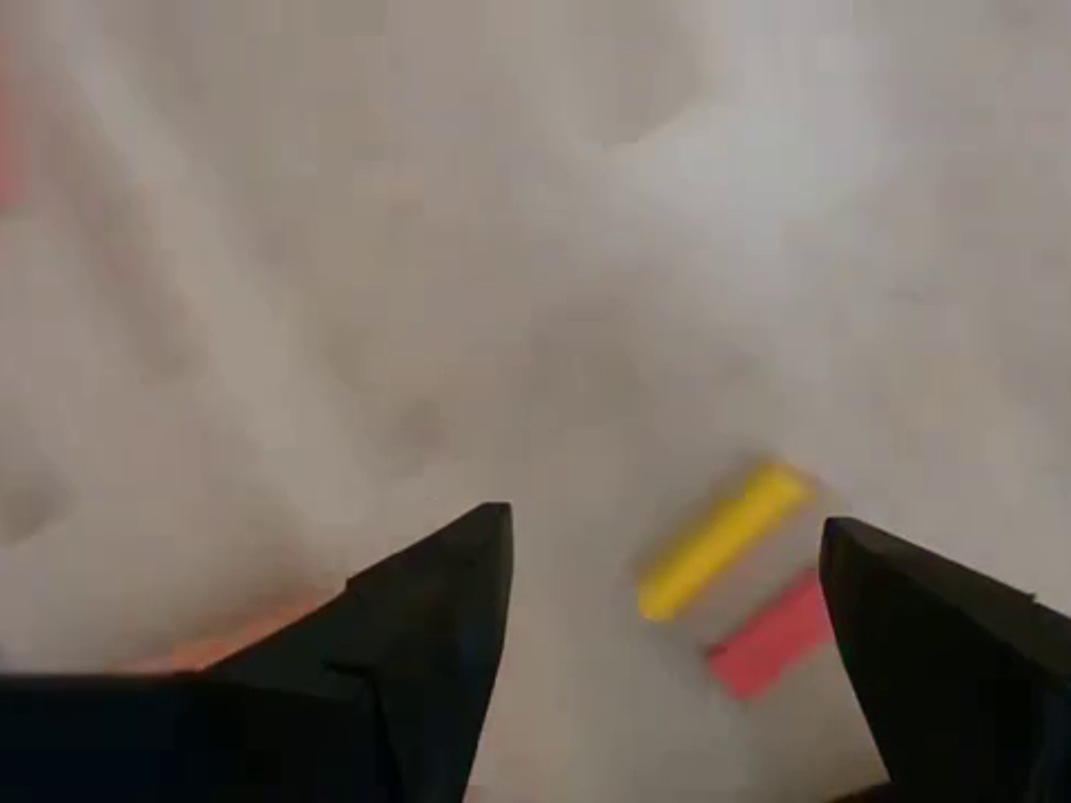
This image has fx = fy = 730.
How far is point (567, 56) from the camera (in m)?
0.265
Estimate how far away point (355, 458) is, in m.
0.290
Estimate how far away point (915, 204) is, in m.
0.265
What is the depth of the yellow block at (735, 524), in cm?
27.3
